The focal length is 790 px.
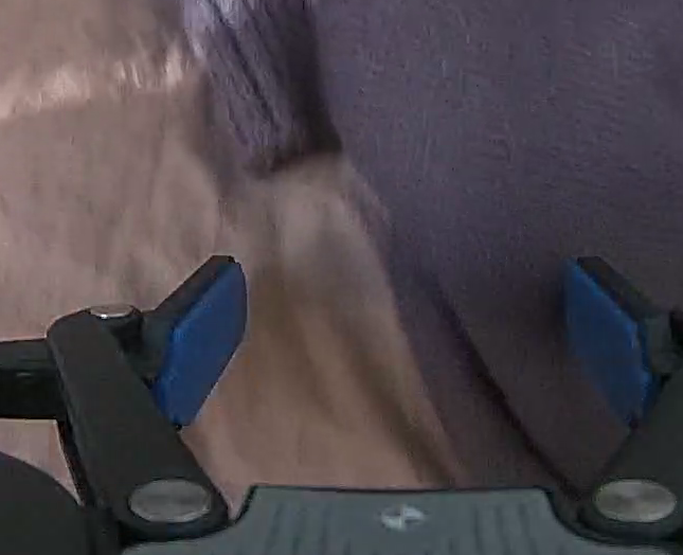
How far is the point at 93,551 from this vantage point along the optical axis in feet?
0.205

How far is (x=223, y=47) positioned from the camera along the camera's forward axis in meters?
0.176

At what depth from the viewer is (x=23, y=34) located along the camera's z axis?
171 mm

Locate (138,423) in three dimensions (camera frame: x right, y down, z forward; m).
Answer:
(-0.022, 0.016, 0.082)

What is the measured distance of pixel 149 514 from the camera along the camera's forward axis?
0.067 m

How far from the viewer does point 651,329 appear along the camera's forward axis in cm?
10.8

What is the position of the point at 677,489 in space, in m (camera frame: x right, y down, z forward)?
(0.030, 0.020, 0.066)

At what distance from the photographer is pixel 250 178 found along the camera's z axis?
18.5cm

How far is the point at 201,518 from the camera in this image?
6.7 centimetres

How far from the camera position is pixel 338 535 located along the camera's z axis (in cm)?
6.4

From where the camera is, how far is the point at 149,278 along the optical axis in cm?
17.0

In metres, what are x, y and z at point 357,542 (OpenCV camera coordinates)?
(0.001, 0.022, 0.063)
